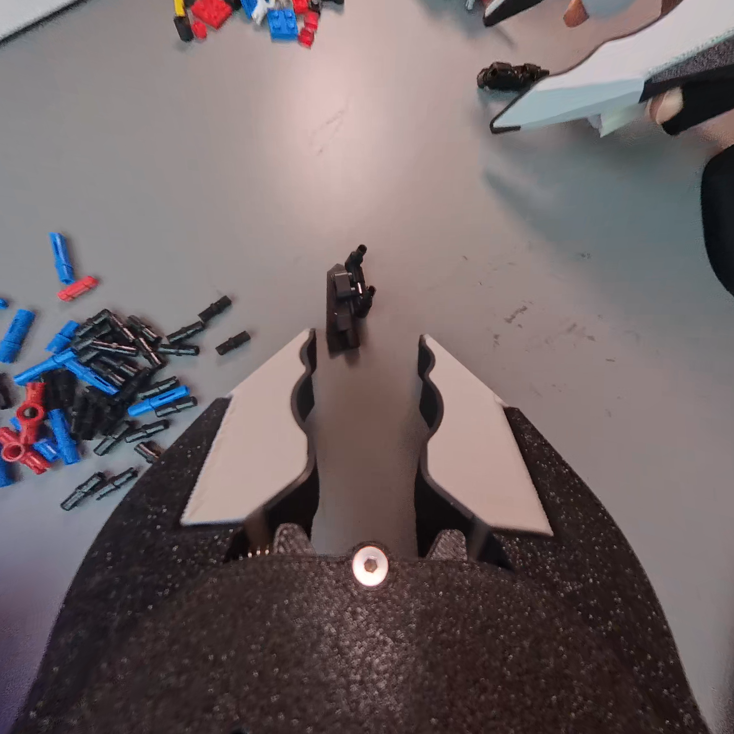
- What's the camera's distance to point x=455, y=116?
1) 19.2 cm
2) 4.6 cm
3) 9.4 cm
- 1)
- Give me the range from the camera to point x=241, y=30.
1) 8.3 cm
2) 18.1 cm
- 2)
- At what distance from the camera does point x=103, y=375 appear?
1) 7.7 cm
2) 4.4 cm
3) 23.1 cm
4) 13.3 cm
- 4)
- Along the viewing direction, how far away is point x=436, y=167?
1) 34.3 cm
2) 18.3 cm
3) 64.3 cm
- 2)
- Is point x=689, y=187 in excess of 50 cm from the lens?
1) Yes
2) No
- 2)
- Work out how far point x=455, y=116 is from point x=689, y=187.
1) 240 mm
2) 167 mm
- 2)
